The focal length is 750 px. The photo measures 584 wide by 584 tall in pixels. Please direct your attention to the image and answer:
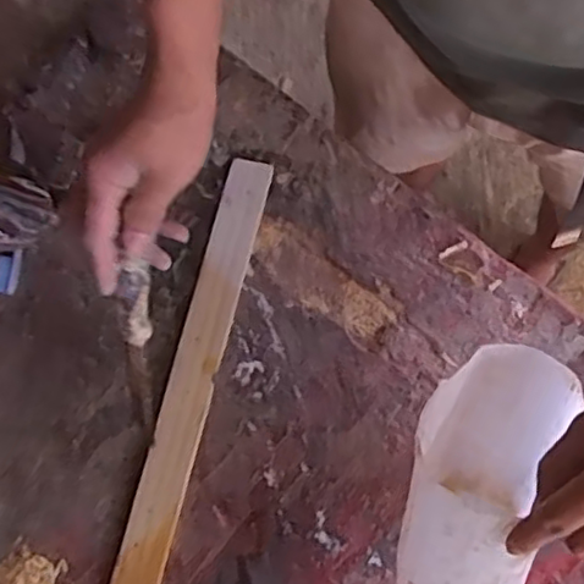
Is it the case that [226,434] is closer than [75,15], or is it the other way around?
[226,434]

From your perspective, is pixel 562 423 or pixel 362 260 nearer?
pixel 562 423

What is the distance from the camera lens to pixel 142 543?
2.083 ft

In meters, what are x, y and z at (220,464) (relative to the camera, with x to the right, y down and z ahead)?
(-0.057, 0.148, 0.647)

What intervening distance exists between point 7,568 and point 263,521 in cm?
21.7

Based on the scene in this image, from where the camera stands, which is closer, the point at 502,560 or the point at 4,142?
the point at 502,560

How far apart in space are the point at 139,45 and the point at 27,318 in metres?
0.27

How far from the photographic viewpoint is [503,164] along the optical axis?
147.8 cm

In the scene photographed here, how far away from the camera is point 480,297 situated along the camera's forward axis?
0.64 metres

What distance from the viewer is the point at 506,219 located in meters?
1.45

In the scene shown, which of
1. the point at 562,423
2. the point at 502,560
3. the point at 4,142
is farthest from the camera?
the point at 4,142

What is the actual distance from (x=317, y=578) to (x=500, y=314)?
0.27 m

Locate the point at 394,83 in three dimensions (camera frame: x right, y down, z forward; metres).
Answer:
(0.089, -0.175, 0.636)

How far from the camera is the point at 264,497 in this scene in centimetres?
63.1

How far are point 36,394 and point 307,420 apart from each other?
0.24m

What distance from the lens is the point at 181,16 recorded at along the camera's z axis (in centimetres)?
49.2

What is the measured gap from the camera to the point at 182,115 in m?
0.51

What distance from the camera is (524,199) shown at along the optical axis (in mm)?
1458

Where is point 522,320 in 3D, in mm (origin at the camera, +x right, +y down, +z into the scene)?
(200, 25, 625)

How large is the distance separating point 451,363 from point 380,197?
16.5 cm

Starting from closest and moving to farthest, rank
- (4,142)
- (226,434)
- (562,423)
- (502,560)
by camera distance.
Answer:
(502,560)
(562,423)
(226,434)
(4,142)

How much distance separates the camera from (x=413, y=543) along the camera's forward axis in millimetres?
443

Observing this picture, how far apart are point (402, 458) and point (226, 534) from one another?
15.9 cm
